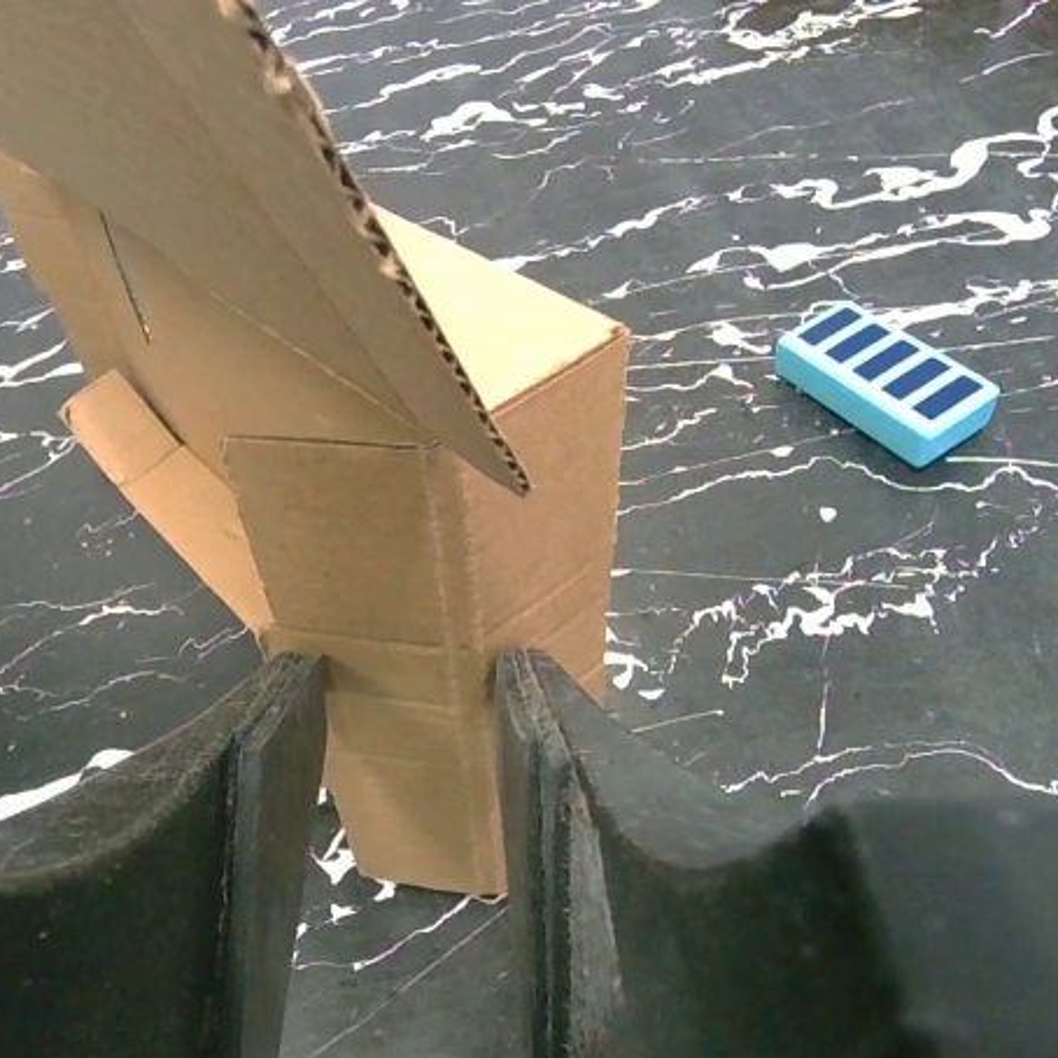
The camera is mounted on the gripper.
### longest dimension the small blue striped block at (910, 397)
About 0.060 meters.

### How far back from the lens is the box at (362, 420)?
About 0.116 meters.

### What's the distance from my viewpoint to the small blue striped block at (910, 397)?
About 0.257 meters.

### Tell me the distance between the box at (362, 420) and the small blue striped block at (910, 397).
About 0.202 meters.

